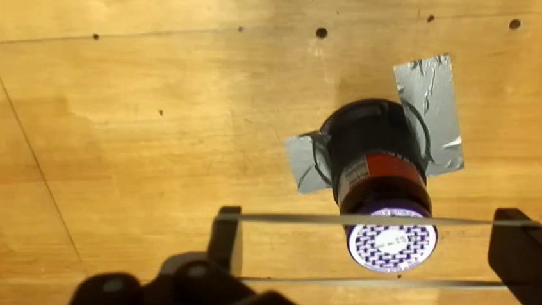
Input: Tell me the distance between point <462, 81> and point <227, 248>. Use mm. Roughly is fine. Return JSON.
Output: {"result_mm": 357}
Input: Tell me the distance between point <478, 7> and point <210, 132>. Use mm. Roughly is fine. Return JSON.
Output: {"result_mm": 264}
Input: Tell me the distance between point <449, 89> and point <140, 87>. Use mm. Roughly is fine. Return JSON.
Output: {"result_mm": 284}
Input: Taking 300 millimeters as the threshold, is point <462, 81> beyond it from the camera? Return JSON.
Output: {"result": true}
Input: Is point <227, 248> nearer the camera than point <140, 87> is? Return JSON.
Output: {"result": true}
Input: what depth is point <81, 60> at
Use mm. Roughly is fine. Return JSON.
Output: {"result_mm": 431}
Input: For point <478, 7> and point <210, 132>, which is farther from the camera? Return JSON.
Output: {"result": "point <210, 132>"}
